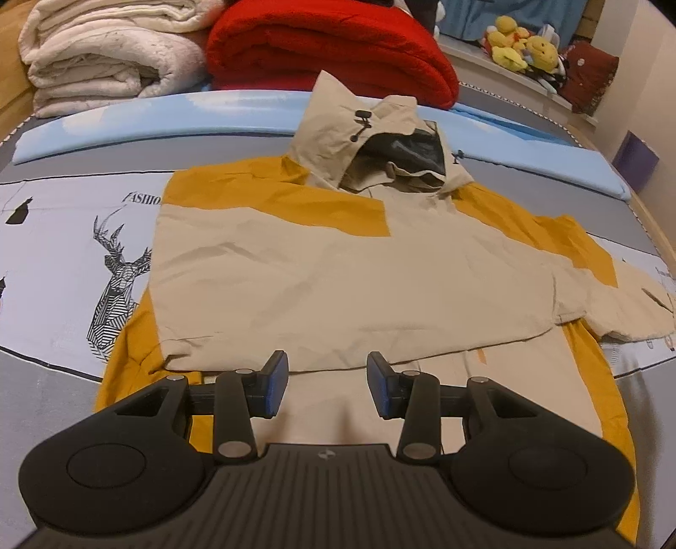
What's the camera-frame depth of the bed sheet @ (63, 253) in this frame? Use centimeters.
30.0

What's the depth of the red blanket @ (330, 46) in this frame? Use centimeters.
49.1

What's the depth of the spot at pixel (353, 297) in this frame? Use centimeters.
31.4

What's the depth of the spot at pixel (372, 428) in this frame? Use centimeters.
24.1

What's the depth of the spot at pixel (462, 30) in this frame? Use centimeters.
121.1

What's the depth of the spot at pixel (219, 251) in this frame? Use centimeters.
31.2

